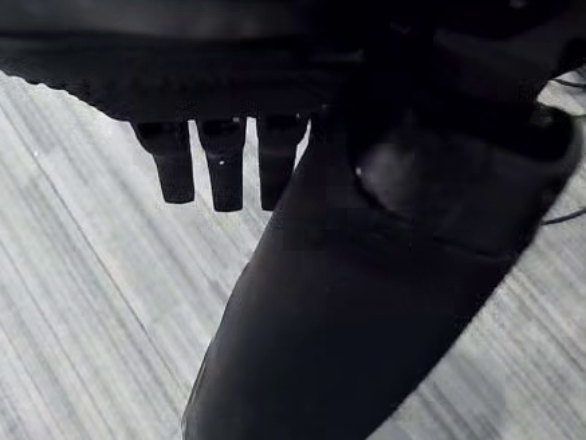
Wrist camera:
The distance from the camera to the point at <388, 274> is 6.7 cm.
The distance from the camera to the point at <40, 396> is 57.9 cm.
The distance from the camera to the point at <8, 248> is 62.1 cm.
The distance from the camera to the point at <305, 336> is 7.8 cm.
The distance from the camera to the point at <58, 240> is 62.1 cm.
The distance from the camera to the point at <531, 318> is 54.4 cm.
